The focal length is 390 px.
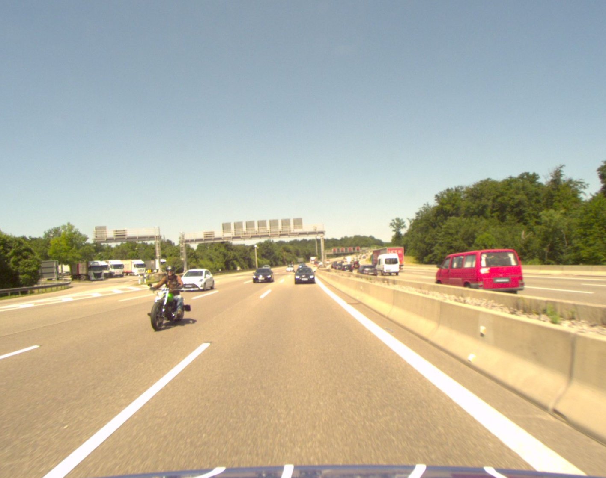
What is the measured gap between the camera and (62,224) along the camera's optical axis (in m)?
71.2

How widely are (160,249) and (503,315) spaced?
5255cm

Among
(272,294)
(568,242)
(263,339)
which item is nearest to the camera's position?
(263,339)

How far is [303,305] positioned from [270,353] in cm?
847

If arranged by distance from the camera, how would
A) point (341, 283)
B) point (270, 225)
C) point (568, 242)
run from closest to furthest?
1. point (341, 283)
2. point (270, 225)
3. point (568, 242)

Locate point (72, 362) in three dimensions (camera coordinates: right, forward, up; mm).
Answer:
(-4275, 6837, -2275)

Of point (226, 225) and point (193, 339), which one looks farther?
point (226, 225)

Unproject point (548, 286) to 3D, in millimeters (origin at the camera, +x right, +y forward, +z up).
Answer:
(6834, 11154, -1387)

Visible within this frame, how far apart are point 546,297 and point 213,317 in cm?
1011

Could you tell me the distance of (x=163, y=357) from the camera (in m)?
7.07

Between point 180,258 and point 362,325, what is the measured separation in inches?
2680

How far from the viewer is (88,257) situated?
7411 cm

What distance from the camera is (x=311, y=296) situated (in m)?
19.9

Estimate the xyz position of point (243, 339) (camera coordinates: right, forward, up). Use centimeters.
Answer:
(-140, 877, -233)

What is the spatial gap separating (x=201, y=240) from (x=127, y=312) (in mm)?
48610

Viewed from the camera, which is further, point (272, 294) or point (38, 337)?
point (272, 294)

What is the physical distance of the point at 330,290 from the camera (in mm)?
23769

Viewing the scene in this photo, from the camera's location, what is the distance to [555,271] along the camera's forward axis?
11426 millimetres

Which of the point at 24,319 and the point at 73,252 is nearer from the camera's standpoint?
the point at 24,319

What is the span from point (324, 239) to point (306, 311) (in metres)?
48.3

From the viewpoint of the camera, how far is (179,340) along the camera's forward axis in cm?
863

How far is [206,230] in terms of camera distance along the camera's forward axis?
207 ft

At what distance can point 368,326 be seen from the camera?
1026 centimetres
